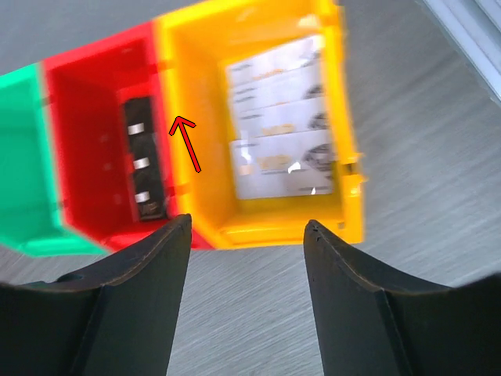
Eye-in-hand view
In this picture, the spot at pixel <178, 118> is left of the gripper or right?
left
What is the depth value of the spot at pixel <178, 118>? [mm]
roughly 216 mm
